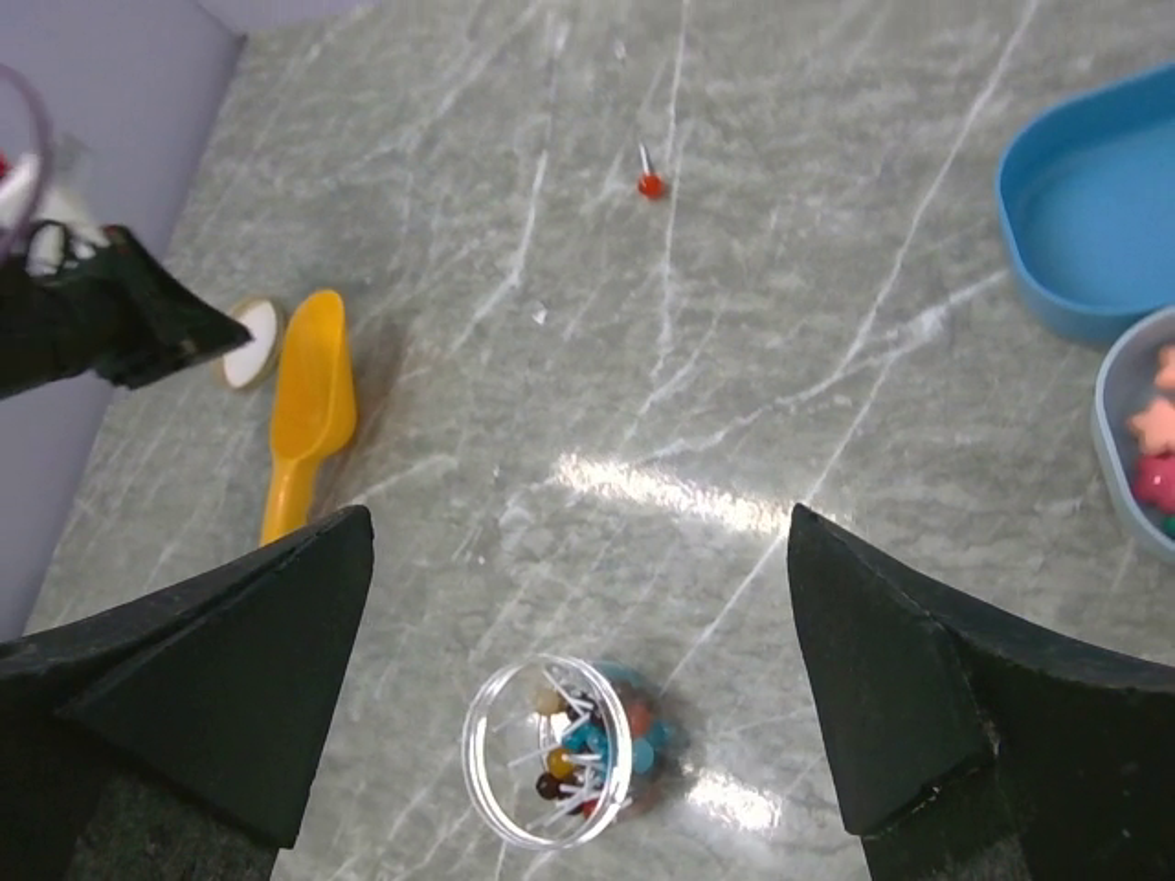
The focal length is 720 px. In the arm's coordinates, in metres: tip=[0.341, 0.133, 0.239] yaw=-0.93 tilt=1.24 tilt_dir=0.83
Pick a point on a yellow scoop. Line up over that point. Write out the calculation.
Yellow scoop: at (313, 426)
Where the gripper would land: (835, 607)
Error right in the picture ≈ -0.331 m
Error up in the picture ≈ 0.132 m
Picture right, in the arm's axes = (cos(yaw), sin(yaw)) = (cos(-0.93), sin(-0.93)) = (0.598, -0.802)
Picture up, in the arm's axes = (-sin(yaw), cos(yaw)) = (0.802, 0.598)
Move = error right × picture right + error up × picture up = -0.331 × (0.598, -0.802) + 0.132 × (0.802, 0.598) = (-0.092, 0.344) m
Goal = tip + move = (0.341, 0.133) + (-0.092, 0.344) = (0.249, 0.477) m
Distance to move = √((-0.092)² + 0.344²) = 0.356 m
Lined up before the move (within 0.02 m)? 0.356 ≥ 0.02, so no
